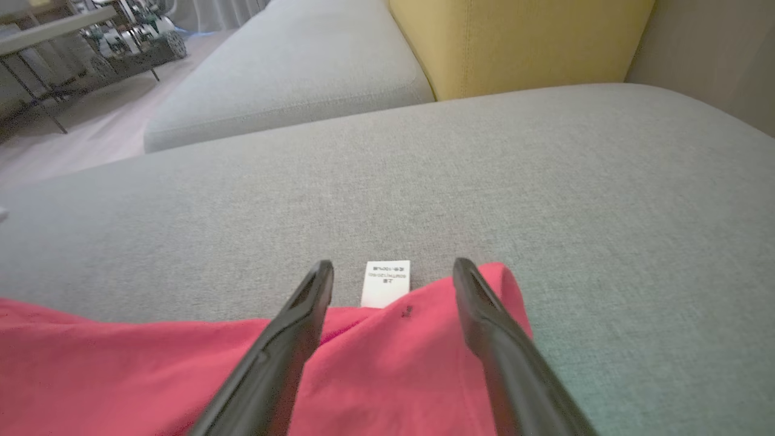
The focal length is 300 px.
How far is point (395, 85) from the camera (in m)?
0.50
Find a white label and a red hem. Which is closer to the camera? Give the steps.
White label: pixel (386, 283), depth ~ 17.2 cm
Red hem: pixel (394, 363), depth ~ 13.8 cm
Depths: 13.8 < 17.2
Closer to the camera: red hem
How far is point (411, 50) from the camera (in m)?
0.64
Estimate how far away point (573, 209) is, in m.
0.20
